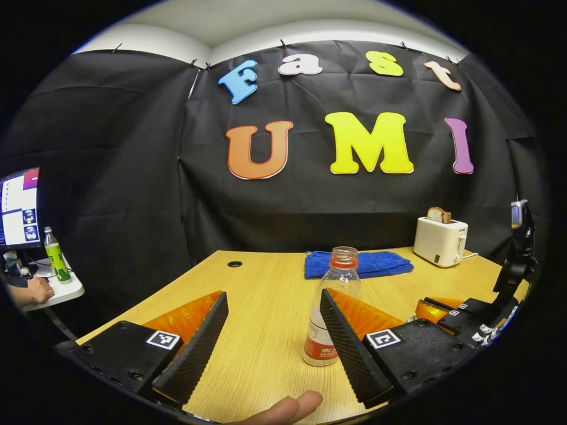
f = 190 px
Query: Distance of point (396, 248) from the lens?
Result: Roughly 67.2 centimeters from the viewpoint.
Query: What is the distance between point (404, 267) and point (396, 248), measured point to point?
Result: It's about 23.8 centimeters.
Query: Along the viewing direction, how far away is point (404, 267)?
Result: I'd estimate 45.9 centimeters.
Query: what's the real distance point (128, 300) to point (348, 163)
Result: About 113.1 centimeters, straight-line.
